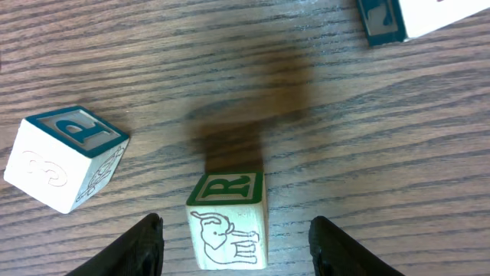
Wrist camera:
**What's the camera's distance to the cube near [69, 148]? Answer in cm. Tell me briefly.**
About 9.3 cm from the camera.

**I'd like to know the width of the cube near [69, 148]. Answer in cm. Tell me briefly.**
The cube near [69, 148]: about 4.2 cm.

